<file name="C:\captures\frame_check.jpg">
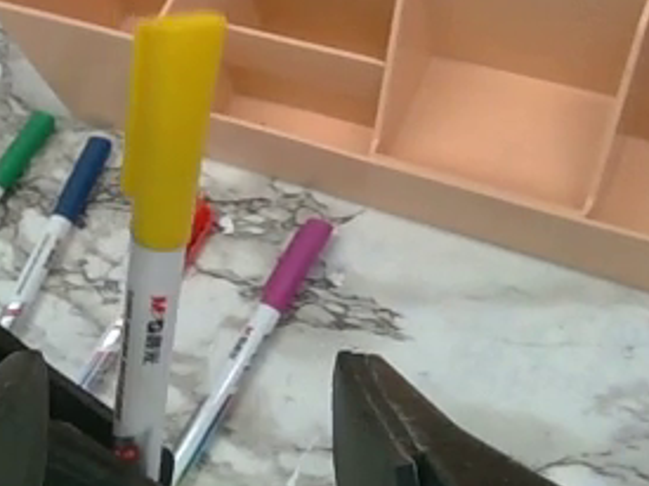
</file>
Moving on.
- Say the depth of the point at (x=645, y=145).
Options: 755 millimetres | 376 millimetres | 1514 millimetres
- 376 millimetres
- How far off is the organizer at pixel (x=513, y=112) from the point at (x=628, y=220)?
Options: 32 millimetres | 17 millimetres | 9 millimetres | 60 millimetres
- 60 millimetres
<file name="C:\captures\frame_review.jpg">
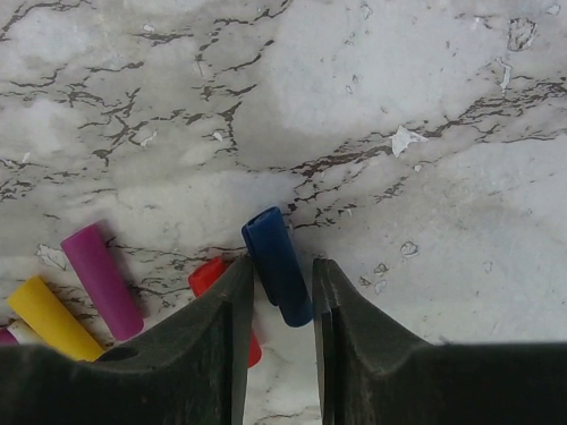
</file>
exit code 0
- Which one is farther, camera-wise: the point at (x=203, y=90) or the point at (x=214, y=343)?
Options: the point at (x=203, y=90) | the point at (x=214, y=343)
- the point at (x=203, y=90)
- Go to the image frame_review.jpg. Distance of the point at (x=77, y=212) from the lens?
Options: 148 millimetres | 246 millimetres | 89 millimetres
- 148 millimetres
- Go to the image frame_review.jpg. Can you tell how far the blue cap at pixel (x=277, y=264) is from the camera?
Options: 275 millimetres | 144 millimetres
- 144 millimetres
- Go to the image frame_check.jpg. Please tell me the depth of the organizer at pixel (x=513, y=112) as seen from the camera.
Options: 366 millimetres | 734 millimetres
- 366 millimetres
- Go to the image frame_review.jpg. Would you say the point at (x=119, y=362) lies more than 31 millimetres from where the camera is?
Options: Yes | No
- Yes
